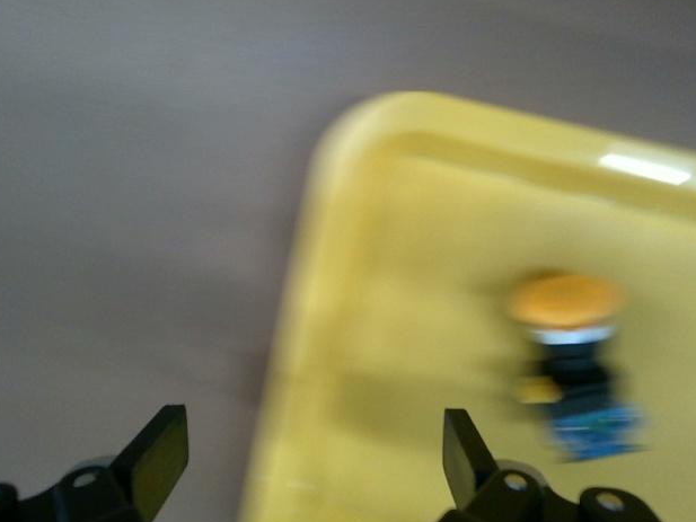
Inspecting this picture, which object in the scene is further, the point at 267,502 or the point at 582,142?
the point at 267,502

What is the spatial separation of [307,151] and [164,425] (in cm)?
12.9

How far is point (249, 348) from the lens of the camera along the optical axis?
0.753 ft

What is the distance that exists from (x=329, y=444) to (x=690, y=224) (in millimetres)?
204

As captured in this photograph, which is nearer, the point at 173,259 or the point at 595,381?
the point at 595,381

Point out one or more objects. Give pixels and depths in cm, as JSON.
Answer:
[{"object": "yellow button", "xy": [539, 390], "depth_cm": 20.3}, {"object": "yellow tray", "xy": [434, 268], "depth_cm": 20.9}]

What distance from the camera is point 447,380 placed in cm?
22.2

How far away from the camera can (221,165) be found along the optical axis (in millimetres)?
208

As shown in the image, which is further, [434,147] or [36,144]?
[36,144]

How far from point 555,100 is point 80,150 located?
223 mm

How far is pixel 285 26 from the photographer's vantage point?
191 millimetres

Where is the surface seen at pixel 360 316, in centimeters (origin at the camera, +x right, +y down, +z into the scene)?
(0.6, 2.7, 21.6)

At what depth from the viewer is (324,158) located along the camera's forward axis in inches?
8.00

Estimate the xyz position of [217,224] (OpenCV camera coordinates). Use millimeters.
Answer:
(-65, -18, 215)

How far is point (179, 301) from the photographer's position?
0.226m

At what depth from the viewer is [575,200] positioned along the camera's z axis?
0.197 meters

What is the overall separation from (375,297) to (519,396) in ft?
0.296

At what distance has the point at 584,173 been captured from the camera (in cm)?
18.2
